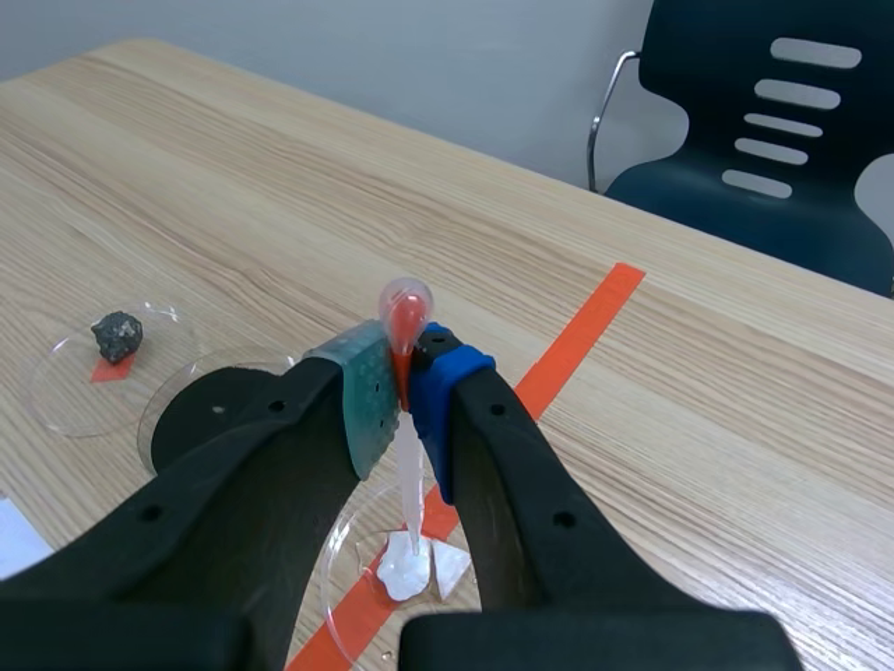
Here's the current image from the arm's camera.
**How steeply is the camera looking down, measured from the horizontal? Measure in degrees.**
around 49 deg

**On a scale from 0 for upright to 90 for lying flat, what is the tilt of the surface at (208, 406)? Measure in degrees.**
around 87 deg

